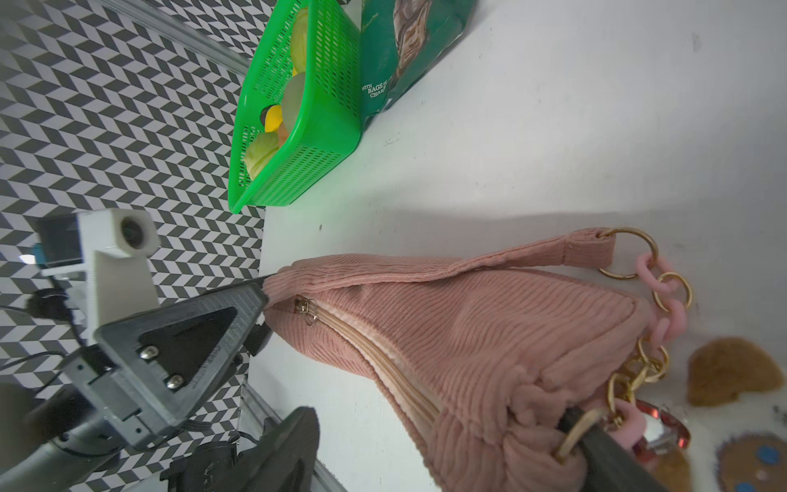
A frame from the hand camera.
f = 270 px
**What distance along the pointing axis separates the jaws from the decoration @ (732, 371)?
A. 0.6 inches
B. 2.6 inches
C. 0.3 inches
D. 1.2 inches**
D

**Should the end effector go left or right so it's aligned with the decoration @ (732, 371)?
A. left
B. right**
B

